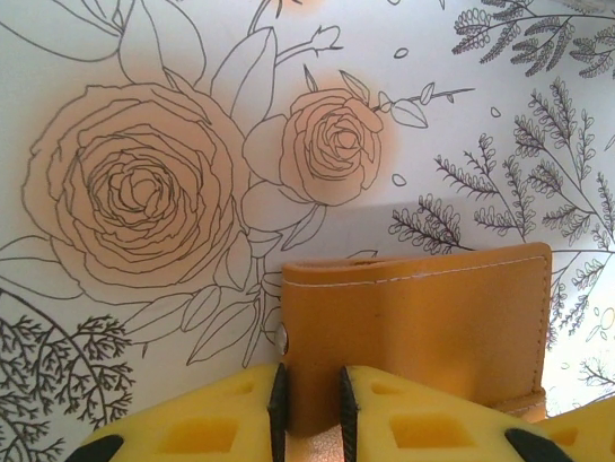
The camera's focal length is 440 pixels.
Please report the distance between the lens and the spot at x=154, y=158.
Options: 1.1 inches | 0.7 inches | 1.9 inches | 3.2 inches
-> 3.2 inches
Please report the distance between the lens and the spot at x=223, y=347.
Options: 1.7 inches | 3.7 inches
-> 3.7 inches
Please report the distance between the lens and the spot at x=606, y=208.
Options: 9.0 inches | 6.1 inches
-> 6.1 inches
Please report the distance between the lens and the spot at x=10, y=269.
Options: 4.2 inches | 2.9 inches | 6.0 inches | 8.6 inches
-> 2.9 inches
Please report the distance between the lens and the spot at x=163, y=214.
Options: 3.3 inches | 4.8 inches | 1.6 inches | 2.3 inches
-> 3.3 inches
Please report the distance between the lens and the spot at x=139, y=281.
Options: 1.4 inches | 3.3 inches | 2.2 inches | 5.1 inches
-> 3.3 inches
